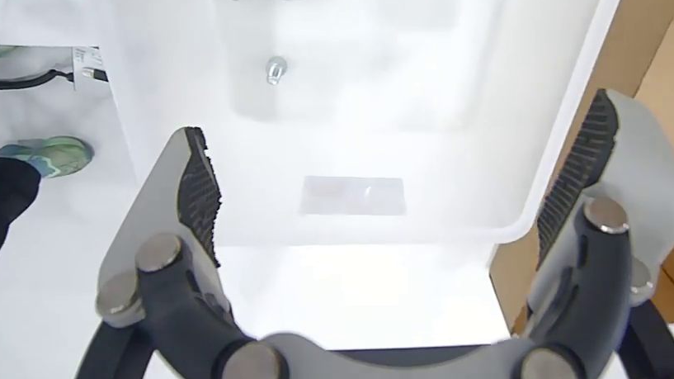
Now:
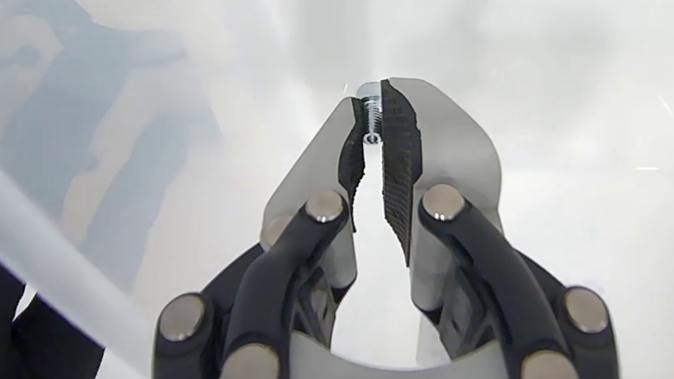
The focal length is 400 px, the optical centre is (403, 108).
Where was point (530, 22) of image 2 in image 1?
[363, 37]
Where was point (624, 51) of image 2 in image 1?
[412, 55]
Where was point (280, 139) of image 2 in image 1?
[207, 106]
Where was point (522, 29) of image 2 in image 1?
[359, 41]
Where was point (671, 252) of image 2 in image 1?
[459, 185]
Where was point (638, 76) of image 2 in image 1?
[421, 69]
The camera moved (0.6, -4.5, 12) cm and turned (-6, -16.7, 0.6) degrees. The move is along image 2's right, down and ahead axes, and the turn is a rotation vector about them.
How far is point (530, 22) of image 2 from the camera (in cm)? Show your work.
Same point in image 1: (363, 37)
Lens distortion: small
Corrected for the turn = (363, 37) rotated by (6, 16.7, -0.6) degrees = (480, -9)
Parallax in x = 480 - 530 = -50 px
Pixels from centre = 480 - 403 = 77 px
Depth = (focal length * move right - pixels from centre * move ahead) / parallax = (400 * 0.6 - 77 * 12) / (-50) = (240 - 924) / (-50) = -684 / (-50) = 13.7 cm
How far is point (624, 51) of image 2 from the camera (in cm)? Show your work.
Same point in image 1: (412, 55)
Lens distortion: too large to triangulate
Estimated depth: about 13.4 cm
